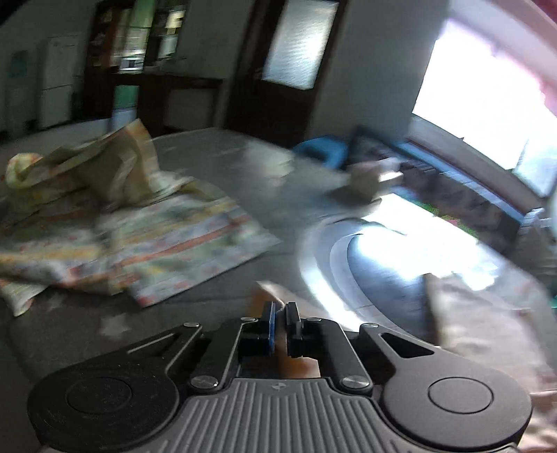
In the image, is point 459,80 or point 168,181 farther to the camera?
point 459,80

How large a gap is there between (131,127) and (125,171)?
5.0cm

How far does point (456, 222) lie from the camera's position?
5.323 feet

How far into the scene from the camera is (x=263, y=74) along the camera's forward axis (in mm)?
2187

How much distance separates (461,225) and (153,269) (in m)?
2.05

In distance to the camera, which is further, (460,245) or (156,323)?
(460,245)

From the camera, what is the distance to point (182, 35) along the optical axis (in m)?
1.92

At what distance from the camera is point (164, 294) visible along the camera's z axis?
20.7cm

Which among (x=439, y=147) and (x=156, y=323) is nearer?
(x=156, y=323)

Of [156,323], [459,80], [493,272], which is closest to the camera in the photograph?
[156,323]

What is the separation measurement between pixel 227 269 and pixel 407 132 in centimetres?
206.6

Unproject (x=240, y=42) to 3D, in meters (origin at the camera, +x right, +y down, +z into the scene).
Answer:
(-0.373, -1.878, 1.835)

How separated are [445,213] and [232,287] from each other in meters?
1.92

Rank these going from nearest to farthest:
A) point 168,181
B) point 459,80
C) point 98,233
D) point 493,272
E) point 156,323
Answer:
1. point 156,323
2. point 98,233
3. point 168,181
4. point 493,272
5. point 459,80

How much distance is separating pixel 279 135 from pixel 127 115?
8.010 feet

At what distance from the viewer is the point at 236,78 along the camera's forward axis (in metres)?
2.05

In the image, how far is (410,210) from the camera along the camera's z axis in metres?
0.58

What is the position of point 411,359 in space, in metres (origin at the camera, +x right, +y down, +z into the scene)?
(0.040, 0.035, 0.067)

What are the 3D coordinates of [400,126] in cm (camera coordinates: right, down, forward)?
(95.7, -94.9, 175.3)

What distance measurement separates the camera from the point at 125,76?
71.76 inches

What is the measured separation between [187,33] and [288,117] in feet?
4.93

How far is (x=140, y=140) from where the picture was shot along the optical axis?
24.1cm

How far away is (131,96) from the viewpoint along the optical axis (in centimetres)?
280.4
